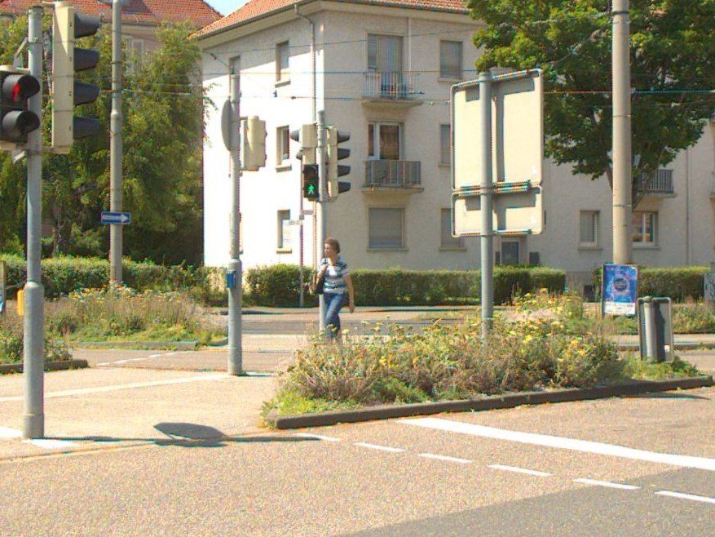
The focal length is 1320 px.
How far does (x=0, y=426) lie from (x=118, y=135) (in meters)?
26.2

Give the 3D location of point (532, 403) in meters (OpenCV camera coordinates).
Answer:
(1.79, 1.32, 13.53)

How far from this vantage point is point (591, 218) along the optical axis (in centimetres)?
5147

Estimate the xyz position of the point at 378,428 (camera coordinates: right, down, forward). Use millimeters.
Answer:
(186, 1319, 11483)

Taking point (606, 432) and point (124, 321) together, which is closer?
point (606, 432)

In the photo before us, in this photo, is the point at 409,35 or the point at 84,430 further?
the point at 409,35

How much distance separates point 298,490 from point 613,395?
6.92m

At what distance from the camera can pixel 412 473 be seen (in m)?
9.21

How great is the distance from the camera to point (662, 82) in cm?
3774

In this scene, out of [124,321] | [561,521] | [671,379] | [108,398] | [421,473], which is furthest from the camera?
[124,321]

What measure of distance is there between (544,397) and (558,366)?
87 centimetres

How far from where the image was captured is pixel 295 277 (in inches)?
1568

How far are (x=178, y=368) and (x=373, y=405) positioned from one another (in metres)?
4.97

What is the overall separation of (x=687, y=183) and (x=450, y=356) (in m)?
41.9

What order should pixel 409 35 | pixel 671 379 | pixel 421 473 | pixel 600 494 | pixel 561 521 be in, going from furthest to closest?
pixel 409 35 > pixel 671 379 > pixel 421 473 > pixel 600 494 > pixel 561 521

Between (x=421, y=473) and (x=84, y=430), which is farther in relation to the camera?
(x=84, y=430)

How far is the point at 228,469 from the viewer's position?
9.20 m

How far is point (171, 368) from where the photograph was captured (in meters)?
16.7

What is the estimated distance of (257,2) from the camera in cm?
5205

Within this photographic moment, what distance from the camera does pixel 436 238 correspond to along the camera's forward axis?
47435 mm

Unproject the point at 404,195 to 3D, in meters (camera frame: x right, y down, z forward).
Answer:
(1.66, -2.48, 46.72)

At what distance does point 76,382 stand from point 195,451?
5.10 meters

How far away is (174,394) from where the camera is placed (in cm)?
1362
